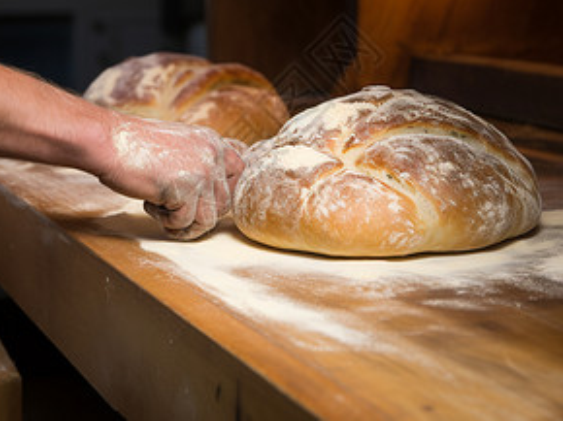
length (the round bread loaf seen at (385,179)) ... 24.0 cm
